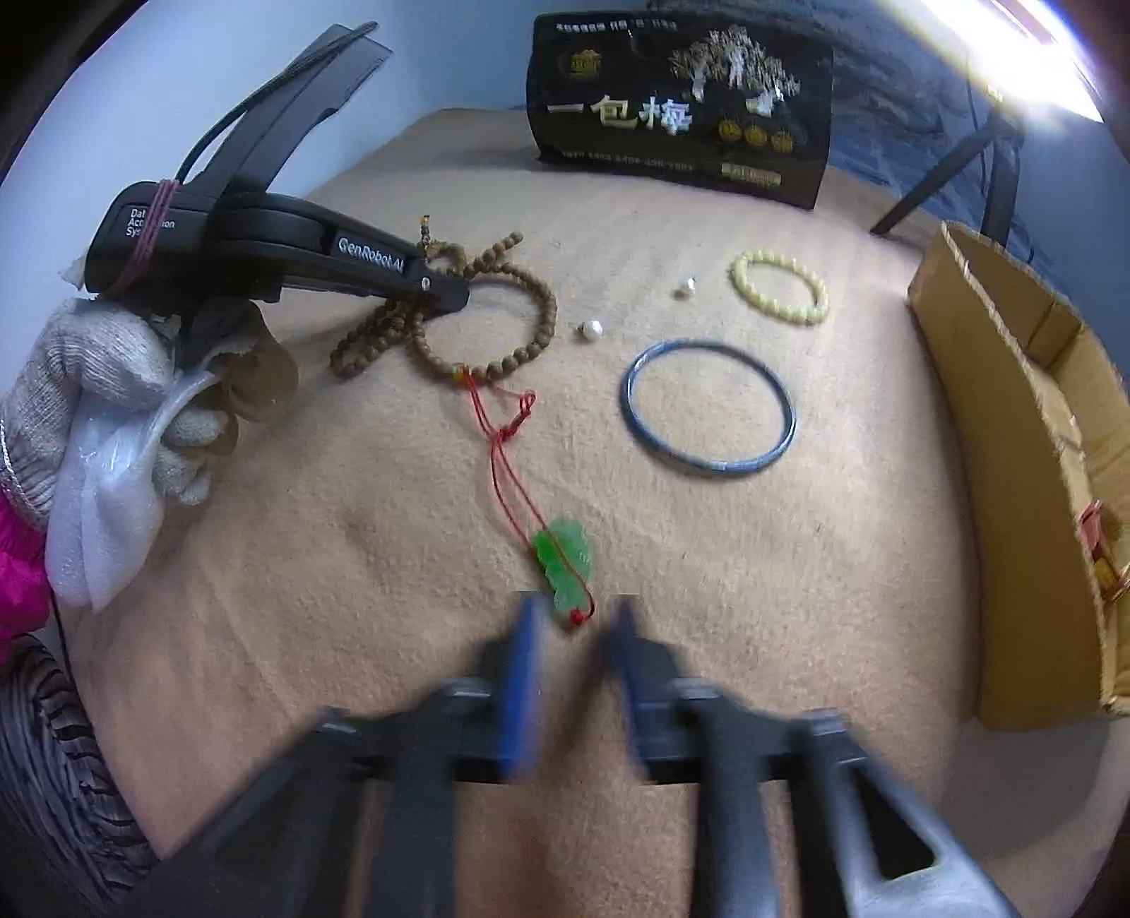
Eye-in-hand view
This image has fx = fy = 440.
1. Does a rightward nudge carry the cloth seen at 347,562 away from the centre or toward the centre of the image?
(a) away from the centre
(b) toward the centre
b
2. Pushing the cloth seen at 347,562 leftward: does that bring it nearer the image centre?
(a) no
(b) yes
a
